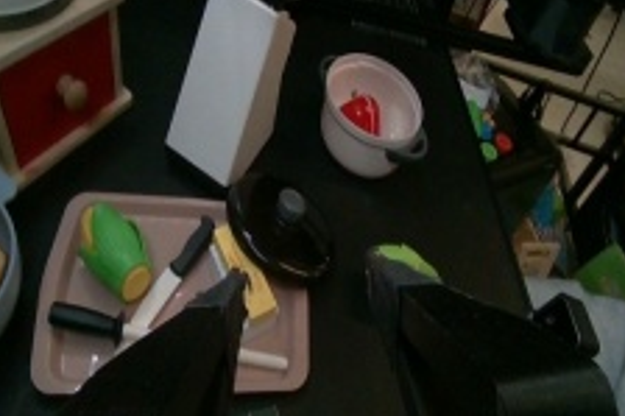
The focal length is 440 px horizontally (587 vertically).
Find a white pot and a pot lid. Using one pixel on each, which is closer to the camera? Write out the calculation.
White pot: pixel (355, 152), depth ≈ 46.7 cm
Pot lid: pixel (277, 224), depth ≈ 38.0 cm
Depths: 38.0 < 46.7
Closer to the camera: pot lid
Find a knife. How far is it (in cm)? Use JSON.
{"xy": [168, 283], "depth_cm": 35.5}
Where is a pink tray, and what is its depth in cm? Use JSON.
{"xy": [62, 361], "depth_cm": 31.5}
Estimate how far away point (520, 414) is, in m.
0.071
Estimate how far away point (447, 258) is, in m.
0.452
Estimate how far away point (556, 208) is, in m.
1.131
